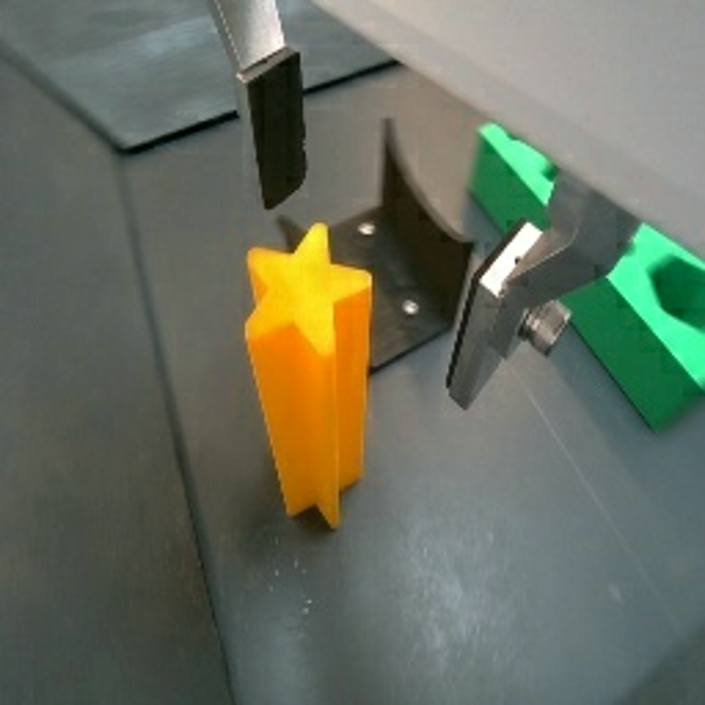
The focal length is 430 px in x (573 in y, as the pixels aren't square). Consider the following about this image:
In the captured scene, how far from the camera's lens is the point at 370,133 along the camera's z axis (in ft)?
1.531

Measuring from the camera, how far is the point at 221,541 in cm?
28.0

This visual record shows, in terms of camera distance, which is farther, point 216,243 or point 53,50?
point 53,50

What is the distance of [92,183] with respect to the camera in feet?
1.288

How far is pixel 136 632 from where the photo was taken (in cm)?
21.8

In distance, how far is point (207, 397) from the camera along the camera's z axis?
0.326 meters

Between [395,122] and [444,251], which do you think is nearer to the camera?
[444,251]

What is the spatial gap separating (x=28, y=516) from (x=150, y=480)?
6.7 centimetres

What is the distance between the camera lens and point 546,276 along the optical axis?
0.333 feet

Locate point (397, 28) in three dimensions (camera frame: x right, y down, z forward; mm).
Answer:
(10, -44, 77)

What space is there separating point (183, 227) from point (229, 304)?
90mm

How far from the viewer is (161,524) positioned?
0.259 m

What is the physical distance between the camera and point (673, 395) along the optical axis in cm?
28.9

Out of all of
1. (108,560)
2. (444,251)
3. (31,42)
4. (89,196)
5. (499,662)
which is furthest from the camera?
(31,42)

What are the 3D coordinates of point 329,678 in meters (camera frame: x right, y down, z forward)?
(-0.009, 0.141, 0.245)

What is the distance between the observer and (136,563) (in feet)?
0.774

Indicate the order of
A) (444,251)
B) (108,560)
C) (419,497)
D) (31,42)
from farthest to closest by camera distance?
(31,42) > (444,251) > (419,497) > (108,560)

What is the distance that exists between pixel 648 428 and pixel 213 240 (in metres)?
0.374

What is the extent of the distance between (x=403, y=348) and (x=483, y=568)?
0.131 m

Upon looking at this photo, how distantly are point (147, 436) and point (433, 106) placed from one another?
40.0cm

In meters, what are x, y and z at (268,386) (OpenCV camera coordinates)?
(-0.033, 0.011, 0.187)

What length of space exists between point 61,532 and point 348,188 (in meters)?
0.320

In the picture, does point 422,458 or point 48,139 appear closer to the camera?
point 422,458
